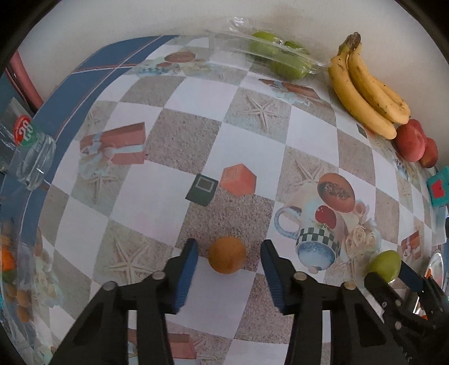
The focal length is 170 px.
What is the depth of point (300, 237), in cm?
13.7
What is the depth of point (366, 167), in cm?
16.6
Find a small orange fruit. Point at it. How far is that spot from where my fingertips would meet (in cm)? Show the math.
Where the fingertips would meet: pixel (227, 242), depth ≈ 13.1 cm
Small orange fruit: pixel (227, 254), depth ≈ 10.8 cm
Forward = object depth - fingertip depth = 10.8 - 13.1 = -2.3 cm
Right of the fingertips ≈ 0.0 cm
Down from the fingertips ≈ 0.2 cm
Total distance = √(forward² + right² + down²) = √((-2.3)² + 0.0² + 0.2²) = 2.3 cm
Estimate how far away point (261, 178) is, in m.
0.149
